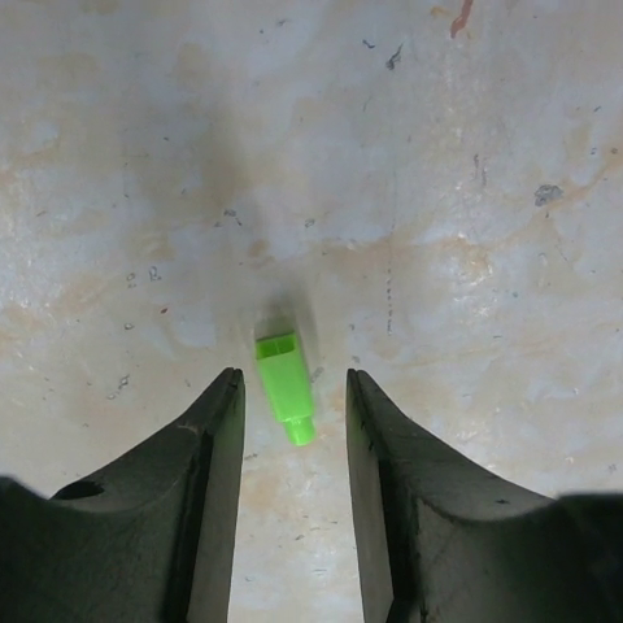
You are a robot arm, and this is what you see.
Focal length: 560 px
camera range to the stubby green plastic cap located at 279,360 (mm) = 162
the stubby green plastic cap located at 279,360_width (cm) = 1.3
